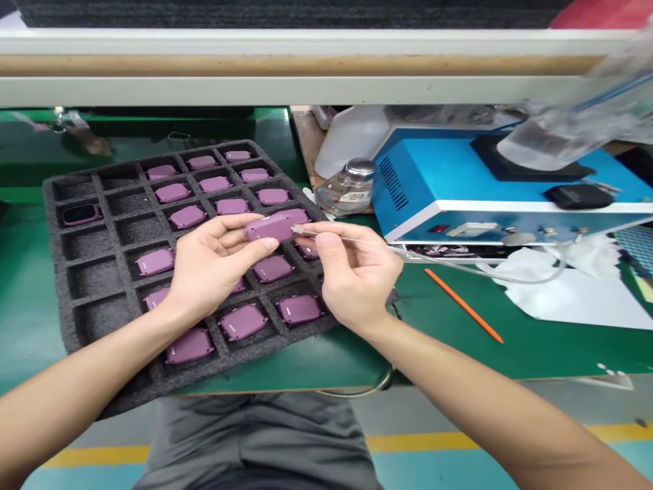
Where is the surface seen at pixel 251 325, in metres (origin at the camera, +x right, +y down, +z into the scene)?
(-0.082, 0.119, 0.266)

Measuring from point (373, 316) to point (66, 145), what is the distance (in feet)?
5.539

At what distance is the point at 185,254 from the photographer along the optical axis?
191 mm

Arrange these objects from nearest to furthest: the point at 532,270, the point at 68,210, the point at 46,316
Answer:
the point at 46,316, the point at 68,210, the point at 532,270

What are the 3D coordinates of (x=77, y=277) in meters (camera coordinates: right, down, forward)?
(-0.307, 0.058, 0.234)

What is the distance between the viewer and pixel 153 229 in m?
0.301

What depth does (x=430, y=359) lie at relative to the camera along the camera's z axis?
0.869 ft

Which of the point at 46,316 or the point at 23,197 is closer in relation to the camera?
the point at 46,316

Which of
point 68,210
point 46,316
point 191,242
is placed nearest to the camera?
point 191,242

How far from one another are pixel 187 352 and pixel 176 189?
29.9 cm

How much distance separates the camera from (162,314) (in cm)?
17.4

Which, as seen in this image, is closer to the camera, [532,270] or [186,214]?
[186,214]

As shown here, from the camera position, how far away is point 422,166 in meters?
0.330

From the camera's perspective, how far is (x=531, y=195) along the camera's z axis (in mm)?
336

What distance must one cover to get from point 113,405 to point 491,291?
484 mm

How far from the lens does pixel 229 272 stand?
19.5 centimetres

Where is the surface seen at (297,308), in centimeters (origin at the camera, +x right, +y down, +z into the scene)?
(-3.4, 9.7, 28.9)

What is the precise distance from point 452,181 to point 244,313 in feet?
1.000

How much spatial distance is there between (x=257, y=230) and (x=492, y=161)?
0.297 metres

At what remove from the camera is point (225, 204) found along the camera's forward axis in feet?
1.124

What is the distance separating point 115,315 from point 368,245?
0.296 metres

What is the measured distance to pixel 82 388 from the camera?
14.6cm
